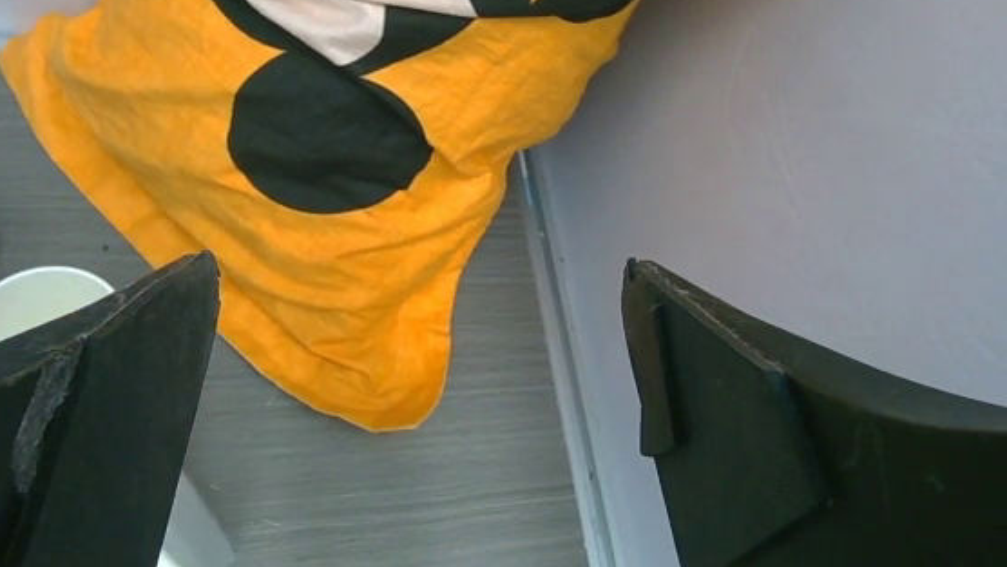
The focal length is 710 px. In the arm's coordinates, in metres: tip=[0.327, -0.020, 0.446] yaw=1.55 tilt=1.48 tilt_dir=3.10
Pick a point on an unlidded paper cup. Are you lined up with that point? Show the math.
Unlidded paper cup: pixel (31, 297)
Where the gripper would land, going straight down: (280, 551)
Error right in the image: about -0.166 m
Error up in the image: about 0.107 m
Image right, in the arm's axes = (cos(yaw), sin(yaw)) = (cos(1.55), sin(1.55)) = (0.021, 1.000)
Image up, in the arm's axes = (-sin(yaw), cos(yaw)) = (-1.000, 0.021)
Move = error right * image right + error up * image up = -0.166 * (0.021, 1.000) + 0.107 * (-1.000, 0.021) = (-0.110, -0.164) m
New position = tip + move = (0.327, -0.020) + (-0.110, -0.164) = (0.217, -0.184) m
Distance to move = sqrt((-0.110)^2 + (-0.164)^2) = 0.197 m
Lined up (within 0.02 m)? 0.197 >= 0.02, so no
